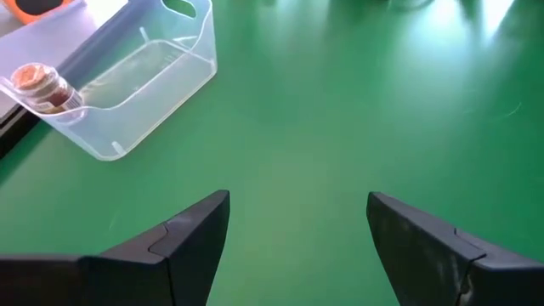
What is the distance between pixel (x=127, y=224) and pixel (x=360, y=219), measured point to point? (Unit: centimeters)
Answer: 20.5 centimeters
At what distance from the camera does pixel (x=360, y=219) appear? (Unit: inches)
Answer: 9.4 inches
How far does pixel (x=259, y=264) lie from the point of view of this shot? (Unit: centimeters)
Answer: 22.2 centimeters
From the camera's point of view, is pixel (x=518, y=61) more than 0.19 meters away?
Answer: Yes
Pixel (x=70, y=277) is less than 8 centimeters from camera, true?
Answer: Yes
